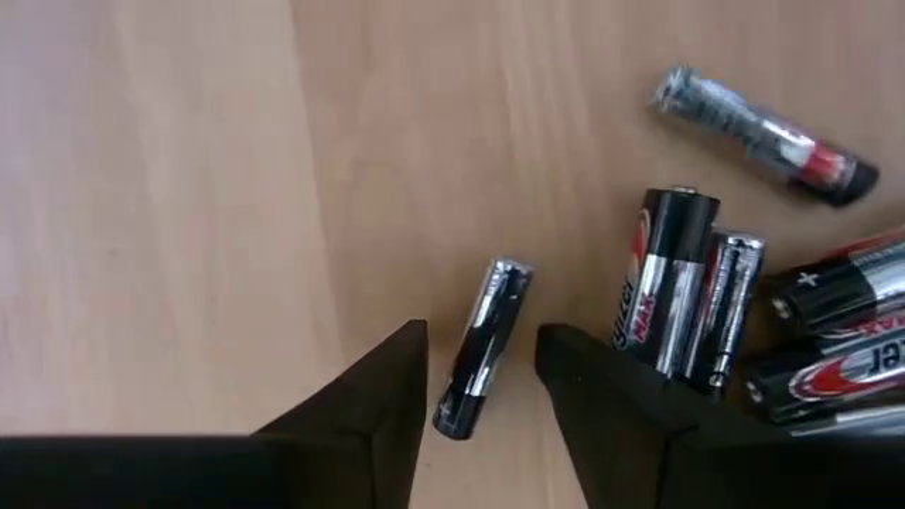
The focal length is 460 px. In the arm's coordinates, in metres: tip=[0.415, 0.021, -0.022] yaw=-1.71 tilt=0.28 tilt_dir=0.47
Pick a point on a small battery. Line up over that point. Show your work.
Small battery: pixel (506, 280)
Where the gripper would land: (499, 339)
Offset right in the picture ≈ 0.002 m
Offset up in the picture ≈ 0.019 m
Picture right, in the arm's axes = (cos(yaw), sin(yaw)) = (cos(-1.71), sin(-1.71)) = (-0.139, -0.990)
Picture up, in the arm's axes = (-sin(yaw), cos(yaw)) = (0.990, -0.139)
Move = offset right × picture right + offset up × picture up = 0.002 × (-0.139, -0.990) + 0.019 × (0.990, -0.139) = (0.019, -0.005) m
New position = tip + move = (0.415, 0.021) + (0.019, -0.005) = (0.434, 0.016) m
Distance to move = √(0.019² + (-0.005)²) = 0.01965 m
Already lined up (within 0.02 m)? 0.01965 < 0.02, so yes
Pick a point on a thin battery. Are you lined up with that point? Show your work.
Thin battery: pixel (830, 294)
Where the gripper would land: (499, 339)
Offset right in the picture ≈ 0.055 m
Offset up in the picture ≈ 0.018 m
Picture right, in the arm's axes = (cos(yaw), sin(yaw)) = (cos(-1.71), sin(-1.71)) = (-0.139, -0.990)
Picture up, in the arm's axes = (-sin(yaw), cos(yaw)) = (0.990, -0.139)
Move = offset right × picture right + offset up × picture up = 0.055 × (-0.139, -0.990) + 0.018 × (0.990, -0.139) = (0.010, -0.057) m
New position = tip + move = (0.415, 0.021) + (0.010, -0.057) = (0.425, -0.036) m
Distance to move = √(0.010² + (-0.057)²) = 0.058 m
Lined up (within 0.02 m)? 0.058 ≥ 0.02, so no
